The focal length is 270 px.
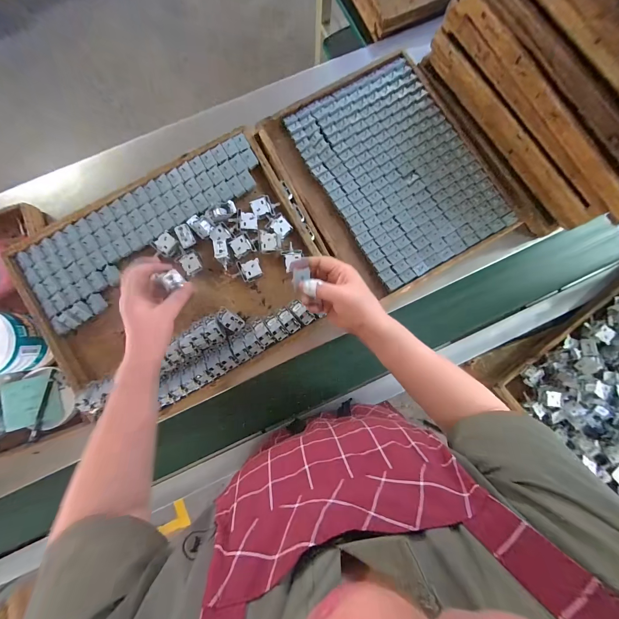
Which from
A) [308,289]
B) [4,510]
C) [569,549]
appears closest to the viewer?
[569,549]

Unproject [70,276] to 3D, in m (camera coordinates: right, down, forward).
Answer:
(-0.430, -0.059, 0.492)

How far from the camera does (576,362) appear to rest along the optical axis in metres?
0.576

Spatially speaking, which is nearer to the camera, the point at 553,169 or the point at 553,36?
the point at 553,36

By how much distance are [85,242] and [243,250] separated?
286 mm

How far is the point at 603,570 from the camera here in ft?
0.507

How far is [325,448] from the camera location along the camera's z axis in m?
0.299

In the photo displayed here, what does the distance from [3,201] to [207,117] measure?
0.507 metres

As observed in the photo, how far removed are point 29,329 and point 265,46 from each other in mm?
2204

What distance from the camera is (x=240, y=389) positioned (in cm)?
62.9

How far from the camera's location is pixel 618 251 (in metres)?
0.681

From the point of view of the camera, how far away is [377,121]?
2.070 ft

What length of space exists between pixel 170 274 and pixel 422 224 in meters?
0.511

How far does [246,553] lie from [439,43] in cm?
90.7

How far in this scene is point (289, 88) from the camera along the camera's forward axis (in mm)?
619

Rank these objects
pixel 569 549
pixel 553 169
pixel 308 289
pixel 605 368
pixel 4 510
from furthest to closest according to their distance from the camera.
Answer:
pixel 4 510
pixel 605 368
pixel 553 169
pixel 308 289
pixel 569 549

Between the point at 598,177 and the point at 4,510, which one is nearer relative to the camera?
the point at 598,177

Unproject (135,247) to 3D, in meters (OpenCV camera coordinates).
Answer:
(-0.318, -0.114, 0.499)

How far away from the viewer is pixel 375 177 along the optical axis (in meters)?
0.615

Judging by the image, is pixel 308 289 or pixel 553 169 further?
pixel 553 169

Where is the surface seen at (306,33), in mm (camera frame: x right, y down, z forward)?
(-19, -1673, 1659)

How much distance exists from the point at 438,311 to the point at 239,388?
0.486 meters

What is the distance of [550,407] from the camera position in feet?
1.873
